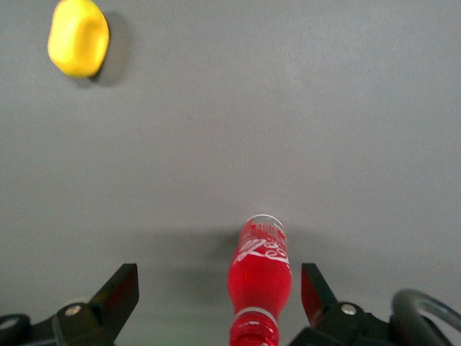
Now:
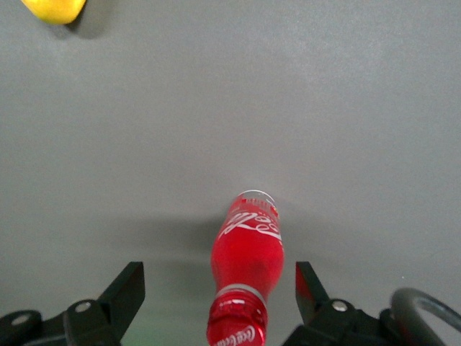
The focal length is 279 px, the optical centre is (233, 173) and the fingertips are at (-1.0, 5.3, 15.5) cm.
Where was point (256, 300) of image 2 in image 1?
[269, 320]
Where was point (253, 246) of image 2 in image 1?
[264, 271]
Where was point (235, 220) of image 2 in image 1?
[247, 248]
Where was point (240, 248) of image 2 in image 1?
[253, 274]
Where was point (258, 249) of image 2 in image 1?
[268, 274]
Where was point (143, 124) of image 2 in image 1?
[157, 158]
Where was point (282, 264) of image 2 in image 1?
[290, 286]
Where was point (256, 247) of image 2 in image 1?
[266, 272]
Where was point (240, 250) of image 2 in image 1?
[252, 276]
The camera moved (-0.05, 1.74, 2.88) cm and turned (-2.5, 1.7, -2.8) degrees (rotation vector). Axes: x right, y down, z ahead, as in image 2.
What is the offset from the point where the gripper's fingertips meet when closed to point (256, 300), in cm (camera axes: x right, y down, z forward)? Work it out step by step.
Match in image 1: (269, 320)
Lens distortion: small
Without the rotation = (269, 320) rotated by (2.5, -1.7, 2.8) degrees = (253, 306)
Parallax in y = 306 − 300 = 6 px, too small to triangulate
Estimated depth ≈ 11.5 cm
Right of the camera = (x − centre x) × depth ÷ focal length = (256 − 233) × 11.5 ÷ 279 = 0.9 cm
Down from the camera = (y − centre y) × depth ÷ focal length = (300 − 173) × 11.5 ÷ 279 = 5.2 cm
From the fingertips = (right, down, depth) − fingertips = (0.9, 5.2, 11.5) − (-1.0, 5.3, 15.5) = (1.9, -0.1, -4.0) cm
Between the fingers? maybe
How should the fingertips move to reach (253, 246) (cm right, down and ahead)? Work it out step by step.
Match in image 1: (264, 271)
Lens distortion: small, but the shift is too small to rely on once the turn is undone
Estimated depth ≈ 16.0 cm
Right of the camera = (x − centre x) × depth ÷ focal length = (253 − 233) × 16.0 ÷ 279 = 1.1 cm
Down from the camera = (y − centre y) × depth ÷ focal length = (246 − 173) × 16.0 ÷ 279 = 4.2 cm
From the fingertips = (right, down, depth) − fingertips = (1.1, 4.2, 16.0) − (-1.0, 5.3, 15.5) = (2.1, -1.1, 0.5) cm
Between the fingers? maybe
